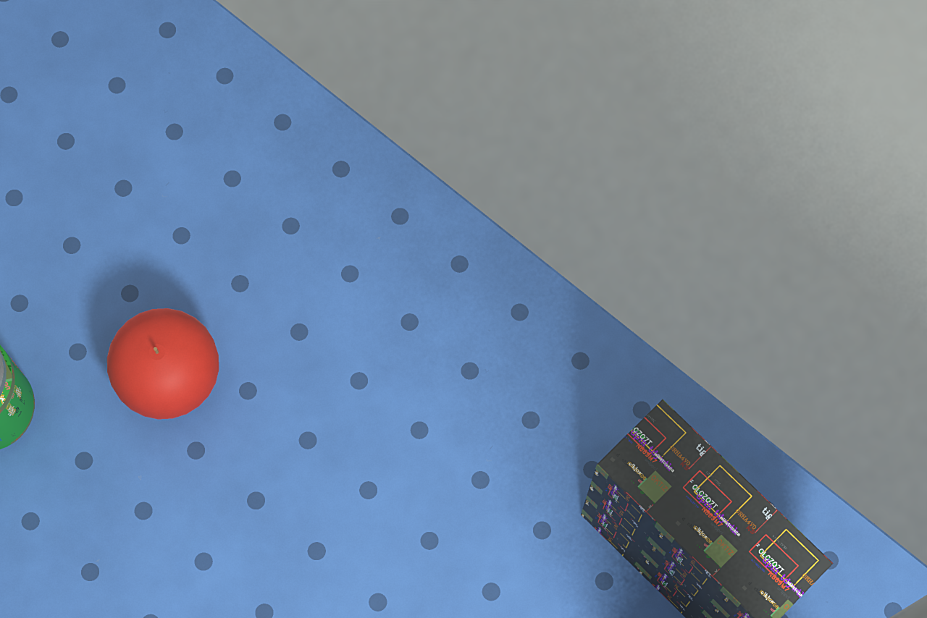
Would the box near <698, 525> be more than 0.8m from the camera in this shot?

yes

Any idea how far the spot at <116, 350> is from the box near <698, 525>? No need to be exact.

The spot at <116, 350> and the box near <698, 525> are 0.5m apart.

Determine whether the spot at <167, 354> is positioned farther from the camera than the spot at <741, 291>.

no

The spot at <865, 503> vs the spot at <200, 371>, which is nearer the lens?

Of the spot at <865, 503> and the spot at <200, 371>, nearest the camera position is the spot at <200, 371>.

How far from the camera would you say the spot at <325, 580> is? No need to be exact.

The range from the camera to the spot at <325, 580> is 1.8m.

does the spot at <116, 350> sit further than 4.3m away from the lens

no

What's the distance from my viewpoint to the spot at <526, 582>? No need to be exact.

The spot at <526, 582> sits 1.8m from the camera.

